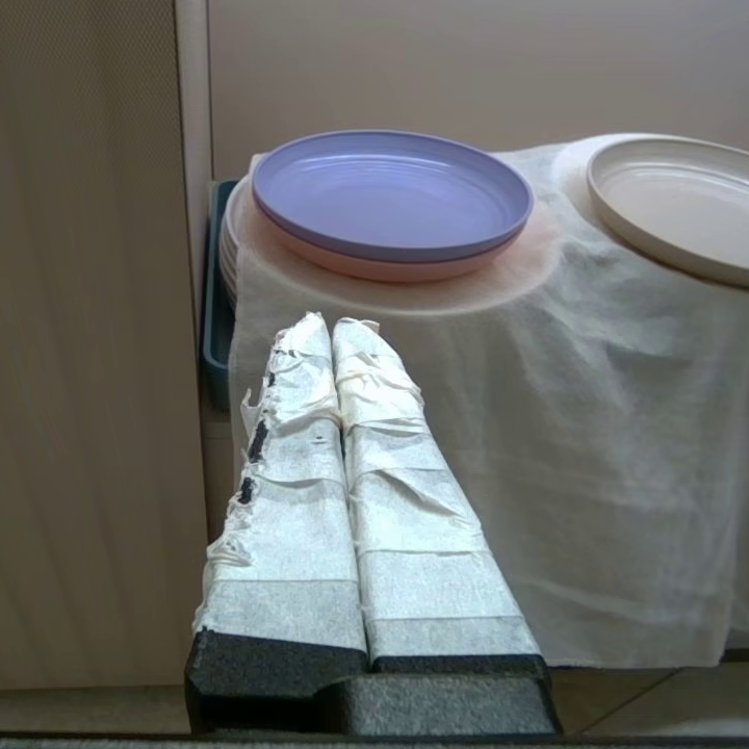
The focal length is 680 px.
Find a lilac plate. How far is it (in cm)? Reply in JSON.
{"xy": [390, 196], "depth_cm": 52.4}
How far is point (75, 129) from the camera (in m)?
0.294
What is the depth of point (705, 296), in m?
0.456
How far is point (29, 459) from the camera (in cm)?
44.1
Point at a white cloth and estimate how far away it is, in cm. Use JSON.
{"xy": [686, 422], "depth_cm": 45.6}
